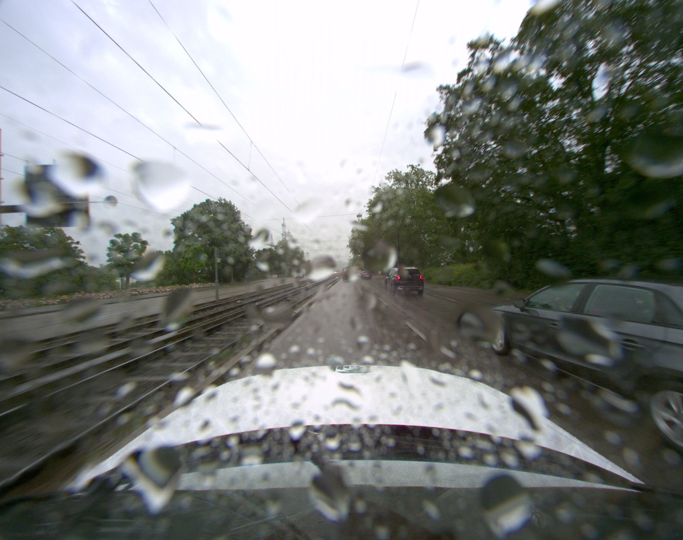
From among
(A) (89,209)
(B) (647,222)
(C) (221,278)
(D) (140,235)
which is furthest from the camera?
(C) (221,278)

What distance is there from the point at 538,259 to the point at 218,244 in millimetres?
44850

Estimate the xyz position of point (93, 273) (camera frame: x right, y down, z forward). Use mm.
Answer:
(-33969, 722, 34324)

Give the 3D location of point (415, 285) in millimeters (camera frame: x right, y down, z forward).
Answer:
(3723, 913, 13695)

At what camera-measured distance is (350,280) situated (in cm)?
3580

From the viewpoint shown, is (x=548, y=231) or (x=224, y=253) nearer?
(x=548, y=231)

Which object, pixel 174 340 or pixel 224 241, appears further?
pixel 224 241

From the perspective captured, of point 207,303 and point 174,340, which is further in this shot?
point 207,303

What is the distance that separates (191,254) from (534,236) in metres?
39.9

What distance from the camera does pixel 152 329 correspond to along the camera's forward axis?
9020 mm

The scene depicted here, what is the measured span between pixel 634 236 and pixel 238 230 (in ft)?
162

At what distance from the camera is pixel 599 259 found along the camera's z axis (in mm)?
9398

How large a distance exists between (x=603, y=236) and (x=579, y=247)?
0.93 metres

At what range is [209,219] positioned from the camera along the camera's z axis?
43.6 meters

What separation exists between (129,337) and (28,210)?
43.9 feet

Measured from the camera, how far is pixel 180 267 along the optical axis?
3653 centimetres

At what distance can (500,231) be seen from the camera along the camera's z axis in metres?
15.0

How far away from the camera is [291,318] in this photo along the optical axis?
786 cm

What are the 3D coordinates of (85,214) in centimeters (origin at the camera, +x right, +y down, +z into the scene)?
(-1479, -302, 1447)

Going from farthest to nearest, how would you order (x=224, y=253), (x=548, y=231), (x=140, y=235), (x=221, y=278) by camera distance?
(x=221, y=278) > (x=224, y=253) > (x=140, y=235) > (x=548, y=231)

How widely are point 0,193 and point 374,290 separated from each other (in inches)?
2277

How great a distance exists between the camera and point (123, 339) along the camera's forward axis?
7774 millimetres

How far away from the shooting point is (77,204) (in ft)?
46.3
